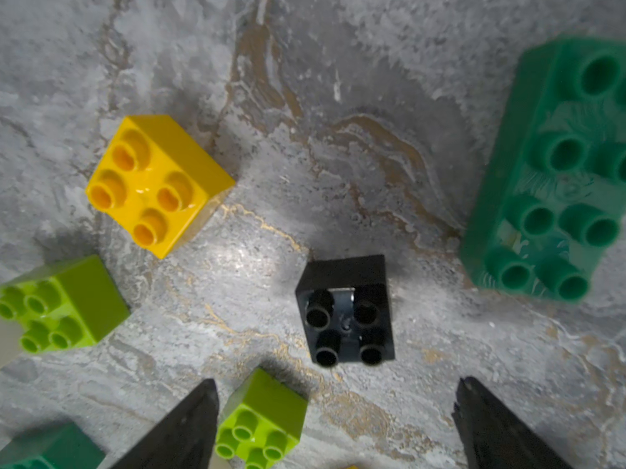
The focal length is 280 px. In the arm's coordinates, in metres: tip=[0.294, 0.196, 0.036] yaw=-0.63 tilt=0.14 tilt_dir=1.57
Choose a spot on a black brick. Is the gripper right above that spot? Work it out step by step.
Black brick: pixel (346, 310)
Spot straight below the gripper: (345, 370)
Offset right in the image ≈ 0.000 m
Offset up in the image ≈ 0.024 m
Image right, in the arm's axes = (cos(yaw), sin(yaw)) = (cos(-0.63), sin(-0.63)) = (0.808, -0.589)
Image up, in the arm's axes = (-sin(yaw), cos(yaw)) = (0.589, 0.808)
Move = offset right × image right + offset up × image up = 0.000 × (0.808, -0.589) + 0.024 × (0.589, 0.808) = (0.014, 0.019) m
Target = tip + move = (0.294, 0.196) + (0.014, 0.019) = (0.308, 0.215) m
Length of the move = √(0.014² + 0.019²) = 0.024 m
Lined up (within 0.02 m)? 0.024 ≥ 0.02, so no
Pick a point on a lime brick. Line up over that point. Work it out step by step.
Lime brick: pixel (260, 419)
Spot straight below the gripper: (345, 370)
Offset right in the image ≈ -0.037 m
Offset up in the image ≈ -0.032 m
Image right, in the arm's axes = (cos(yaw), sin(yaw)) = (cos(-0.63), sin(-0.63)) = (0.808, -0.589)
Image up, in the arm's axes = (-sin(yaw), cos(yaw)) = (0.589, 0.808)
Move = offset right × image right + offset up × image up = -0.037 × (0.808, -0.589) + (-0.032) × (0.589, 0.808) = (-0.049, -0.004) m
Target = tip + move = (0.294, 0.196) + (-0.049, -0.004) = (0.245, 0.192) m
Length of the move = √((-0.049)² + (-0.004)²) = 0.049 m
Lined up before the move (within 0.02 m)? 0.049 ≥ 0.02, so no
